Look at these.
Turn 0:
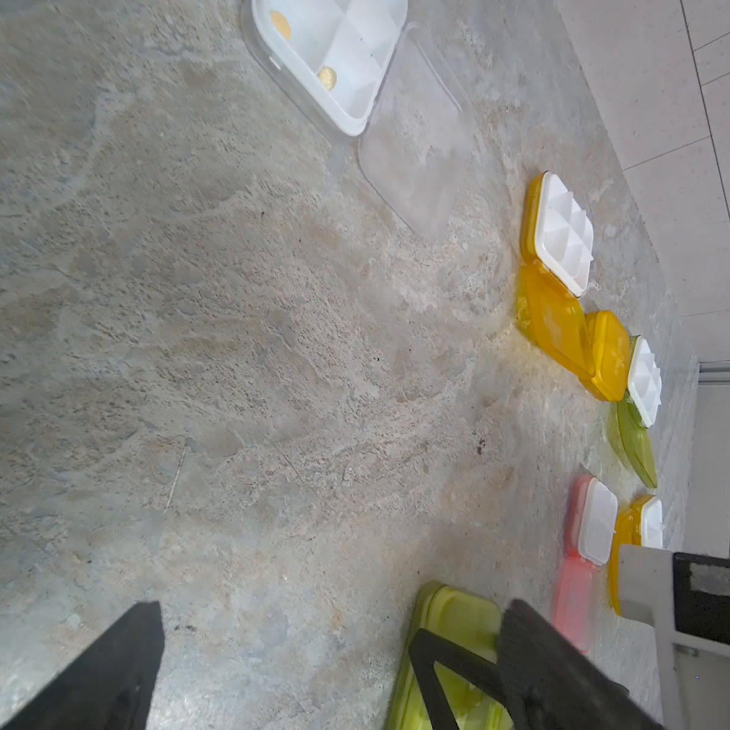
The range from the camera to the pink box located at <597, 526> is 0.35 meters.
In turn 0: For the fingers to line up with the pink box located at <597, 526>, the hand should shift 0.23 meters to the right.
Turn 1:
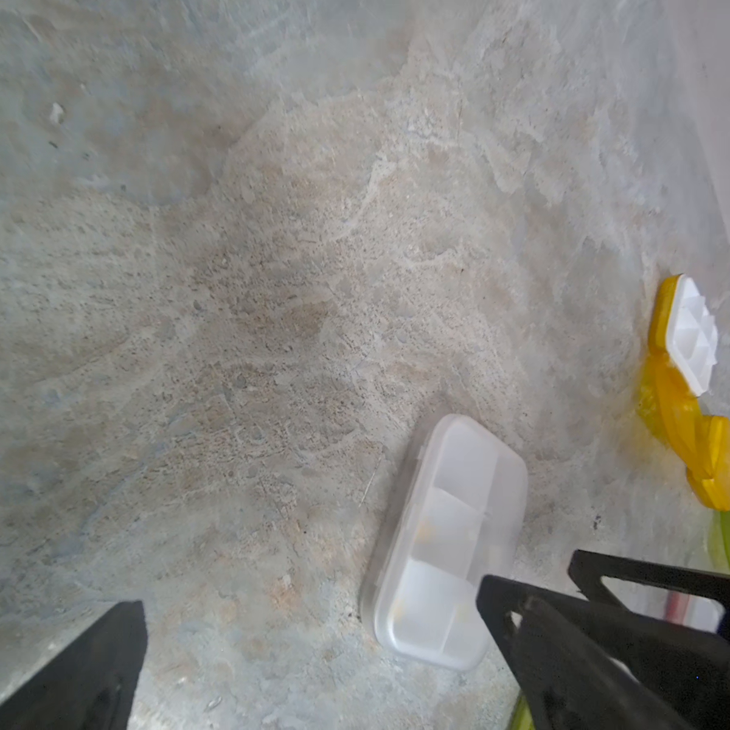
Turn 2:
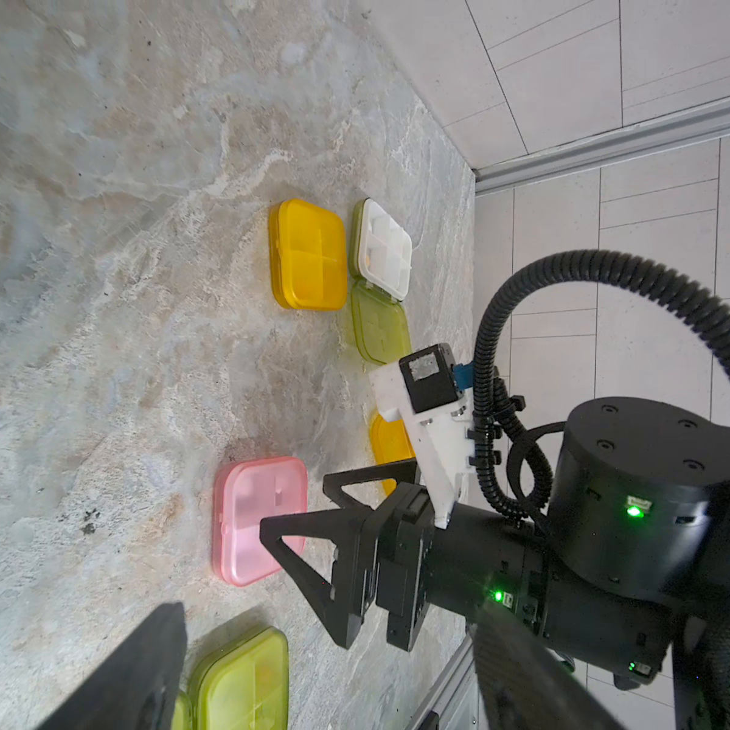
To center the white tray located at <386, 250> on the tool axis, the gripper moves 0.05 meters to the right and 0.02 meters up.
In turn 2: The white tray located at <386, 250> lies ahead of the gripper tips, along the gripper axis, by 0.34 meters.
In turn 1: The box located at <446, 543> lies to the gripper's right.
